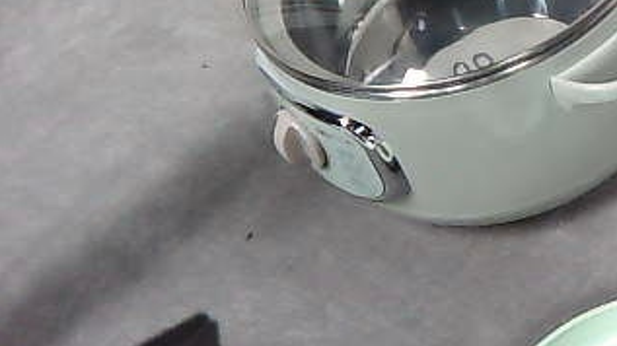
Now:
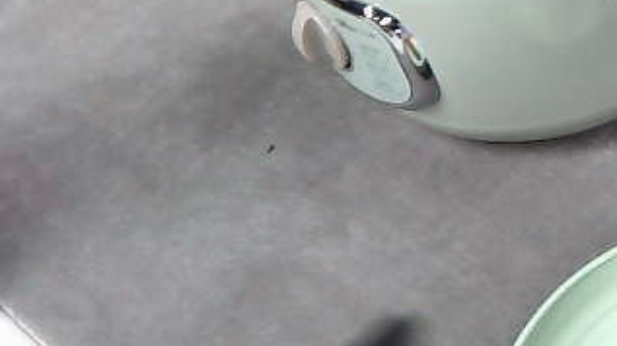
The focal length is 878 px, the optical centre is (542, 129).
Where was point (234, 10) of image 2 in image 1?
[207, 104]
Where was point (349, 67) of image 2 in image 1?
[326, 166]
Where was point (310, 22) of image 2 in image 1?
[291, 129]
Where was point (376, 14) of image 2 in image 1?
[351, 124]
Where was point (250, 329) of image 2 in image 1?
out of view
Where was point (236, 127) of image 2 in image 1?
[215, 216]
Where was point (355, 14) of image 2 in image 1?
[331, 124]
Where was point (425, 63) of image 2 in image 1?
[393, 159]
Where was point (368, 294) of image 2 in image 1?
out of view
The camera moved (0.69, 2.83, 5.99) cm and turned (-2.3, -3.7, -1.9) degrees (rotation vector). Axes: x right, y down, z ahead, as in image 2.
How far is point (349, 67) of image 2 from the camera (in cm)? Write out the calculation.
In image 1: (326, 166)
Lens distortion: small
With the camera's turn undone = (326, 166) rotated by (2.3, 3.7, 1.9) degrees = (385, 124)
Disparity in y = 124 - 67 = 57 px
Pixels from centre = 124 - 129 = -5 px
Depth = (focal length * move down - pixels from centre * move ahead) / disparity = (878 * 2.83 - (-5) * 5.99) / 57 = (2484.74 - (-29.95)) / 57 = 2514.69 / 57 = 44.1 cm
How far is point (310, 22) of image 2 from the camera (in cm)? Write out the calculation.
In image 1: (291, 129)
Lens distortion: small
With the camera's turn undone = (291, 129) rotated by (2.3, 3.7, 1.9) degrees = (352, 87)
Disparity in y = 87 - 22 = 65 px
Pixels from centre = 87 - 129 = -42 px
Depth = (focal length * move down - pixels from centre * move ahead) / disparity = (878 * 2.83 - (-42) * 5.99) / 65 = (2484.74 - (-251.58)) / 65 = 2736.32 / 65 = 42.1 cm
